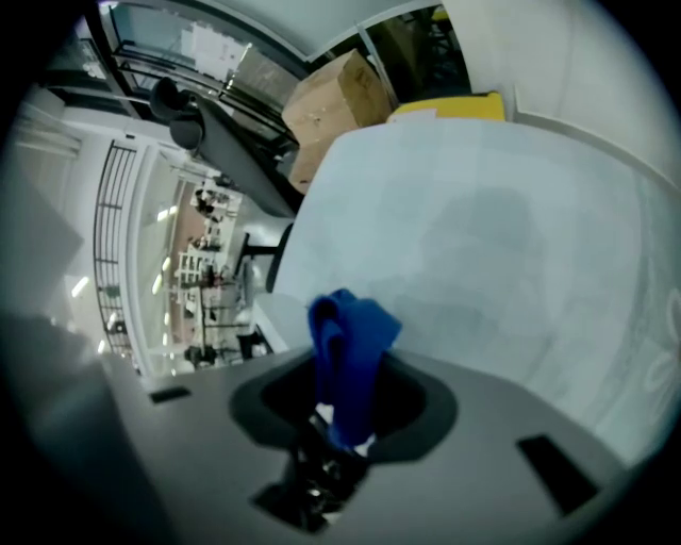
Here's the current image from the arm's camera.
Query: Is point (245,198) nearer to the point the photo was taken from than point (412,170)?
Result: No
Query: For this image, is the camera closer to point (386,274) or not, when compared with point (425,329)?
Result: No
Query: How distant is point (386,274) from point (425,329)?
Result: Approximately 6.8 centimeters
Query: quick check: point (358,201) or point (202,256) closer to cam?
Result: Point (358,201)
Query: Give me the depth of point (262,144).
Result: Approximately 184.2 centimeters
